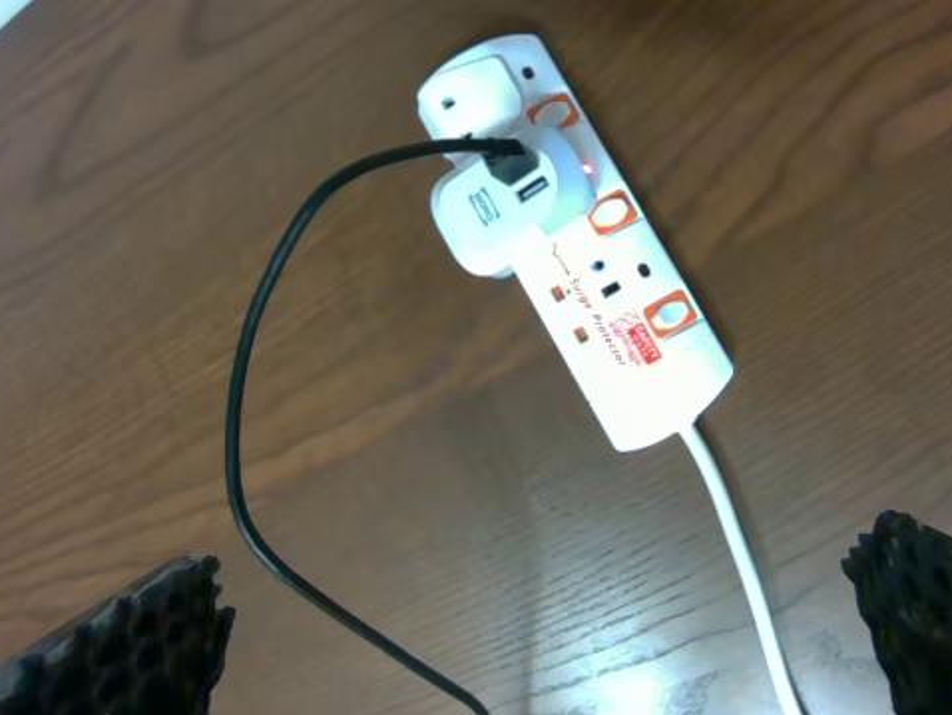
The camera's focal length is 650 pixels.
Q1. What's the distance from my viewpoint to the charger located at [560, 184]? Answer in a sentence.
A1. The charger located at [560, 184] has a depth from the camera of 10.6 in.

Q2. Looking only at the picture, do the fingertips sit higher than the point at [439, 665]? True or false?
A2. True.

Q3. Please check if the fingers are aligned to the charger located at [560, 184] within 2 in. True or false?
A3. true

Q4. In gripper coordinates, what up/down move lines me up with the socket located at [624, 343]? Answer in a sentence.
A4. For the arm to point straight at the socket located at [624, 343], its up/down shift in the gripper's own frame is 1.9 in down.

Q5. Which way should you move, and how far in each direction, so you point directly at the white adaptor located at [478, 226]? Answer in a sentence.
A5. Getting the TCP in line with the white adaptor located at [478, 226] takes 0.6 in left and 0.3 in up.

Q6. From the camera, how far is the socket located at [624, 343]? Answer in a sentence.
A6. The distance between the lens and the socket located at [624, 343] is 11.7 in.

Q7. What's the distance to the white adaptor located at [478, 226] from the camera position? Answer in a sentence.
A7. The z-distance from the camera to the white adaptor located at [478, 226] is 10.9 in.

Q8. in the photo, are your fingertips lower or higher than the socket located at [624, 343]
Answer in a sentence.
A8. In the photo, the fingertips appear lower than the socket located at [624, 343].

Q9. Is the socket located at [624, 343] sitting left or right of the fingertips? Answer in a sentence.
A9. To center on the socket located at [624, 343], the arm must translate right.

